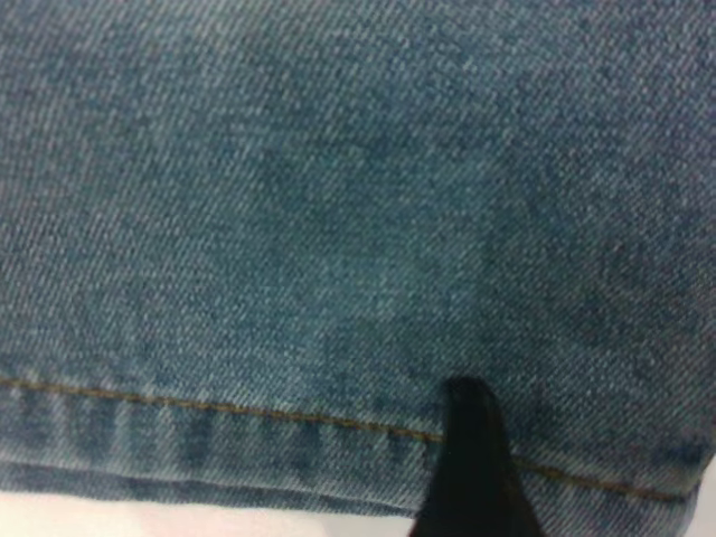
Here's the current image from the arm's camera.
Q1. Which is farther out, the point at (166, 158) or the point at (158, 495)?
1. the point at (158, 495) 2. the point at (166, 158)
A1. 1

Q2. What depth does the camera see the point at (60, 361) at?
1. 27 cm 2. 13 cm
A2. 2

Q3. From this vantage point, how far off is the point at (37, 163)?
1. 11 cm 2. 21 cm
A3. 1

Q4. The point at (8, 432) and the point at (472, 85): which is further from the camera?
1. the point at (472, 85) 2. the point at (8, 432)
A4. 2

